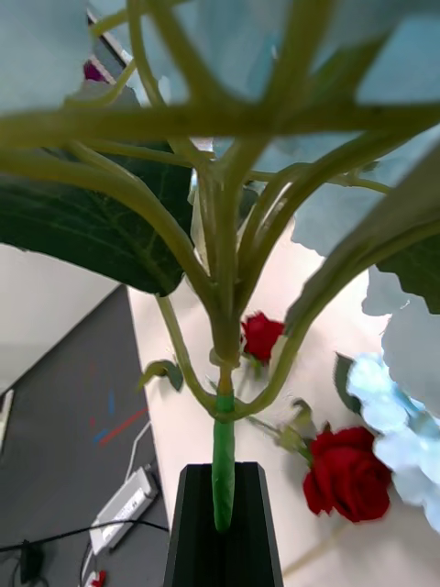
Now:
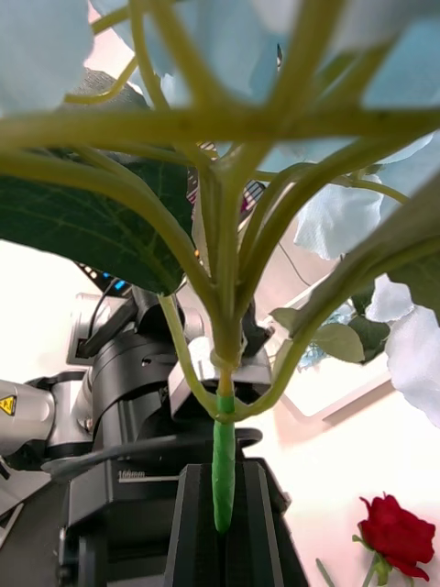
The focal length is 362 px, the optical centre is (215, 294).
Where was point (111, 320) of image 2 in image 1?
out of view
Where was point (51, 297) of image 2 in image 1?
out of view
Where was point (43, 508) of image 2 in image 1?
out of view
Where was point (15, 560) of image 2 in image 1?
out of view
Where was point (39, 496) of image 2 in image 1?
out of view
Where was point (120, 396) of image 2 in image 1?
out of view
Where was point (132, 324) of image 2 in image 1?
out of view
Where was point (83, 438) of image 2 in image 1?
out of view
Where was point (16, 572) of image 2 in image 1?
out of view
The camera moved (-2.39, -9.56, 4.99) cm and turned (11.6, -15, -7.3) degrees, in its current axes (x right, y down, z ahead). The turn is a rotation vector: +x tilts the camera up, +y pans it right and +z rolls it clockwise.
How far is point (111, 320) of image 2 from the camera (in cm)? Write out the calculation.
In image 1: out of view, so can't triangulate
Depth by eye ≈ 28.9 cm
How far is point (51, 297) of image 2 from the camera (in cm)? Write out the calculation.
In image 1: out of view, so can't triangulate
Depth by eye ≈ 230.5 cm
